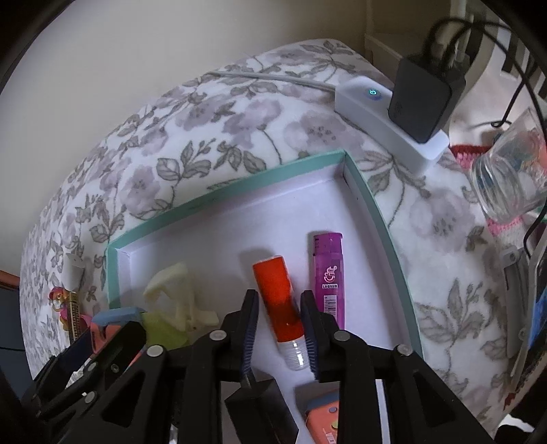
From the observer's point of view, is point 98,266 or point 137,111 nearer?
point 98,266

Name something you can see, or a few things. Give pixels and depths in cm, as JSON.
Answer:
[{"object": "purple lighter", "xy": [328, 273], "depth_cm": 13.1}, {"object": "orange glue stick", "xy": [278, 304], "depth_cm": 11.7}]

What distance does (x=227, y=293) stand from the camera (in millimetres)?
151

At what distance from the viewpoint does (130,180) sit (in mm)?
215

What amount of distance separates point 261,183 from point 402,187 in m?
0.116

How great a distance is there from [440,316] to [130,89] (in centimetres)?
52.7

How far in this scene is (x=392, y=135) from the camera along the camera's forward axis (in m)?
0.141

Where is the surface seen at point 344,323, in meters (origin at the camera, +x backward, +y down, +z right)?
(-0.124, 0.053, 0.043)

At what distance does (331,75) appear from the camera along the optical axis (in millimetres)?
201

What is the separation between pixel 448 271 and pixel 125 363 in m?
0.227

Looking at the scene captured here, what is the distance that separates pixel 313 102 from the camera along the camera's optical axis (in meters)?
0.189

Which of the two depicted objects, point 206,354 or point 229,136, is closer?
point 206,354

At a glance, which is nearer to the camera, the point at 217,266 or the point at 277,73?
the point at 217,266

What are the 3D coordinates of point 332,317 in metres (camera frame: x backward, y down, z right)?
(-0.092, 0.036, 0.026)

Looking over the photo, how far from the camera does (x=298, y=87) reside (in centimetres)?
20.0

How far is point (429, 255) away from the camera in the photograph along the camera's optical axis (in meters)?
0.131

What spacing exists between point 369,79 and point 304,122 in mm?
89

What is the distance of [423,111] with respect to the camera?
0.323 feet
